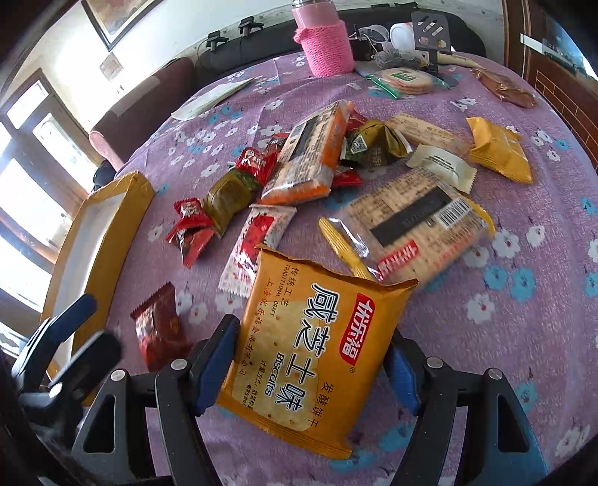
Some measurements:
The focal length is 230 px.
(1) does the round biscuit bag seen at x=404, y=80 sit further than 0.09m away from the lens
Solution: Yes
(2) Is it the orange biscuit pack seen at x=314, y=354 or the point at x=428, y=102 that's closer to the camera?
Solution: It looks like the orange biscuit pack seen at x=314, y=354 is nearer.
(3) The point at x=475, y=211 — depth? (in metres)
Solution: Somewhere near 0.113m.
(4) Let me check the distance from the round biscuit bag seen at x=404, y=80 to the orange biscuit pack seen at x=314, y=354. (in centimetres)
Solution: That's roughly 32.6cm.
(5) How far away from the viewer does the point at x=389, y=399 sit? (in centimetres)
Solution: Maybe 9.7cm.
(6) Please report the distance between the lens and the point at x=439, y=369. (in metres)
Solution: Roughly 0.067m.
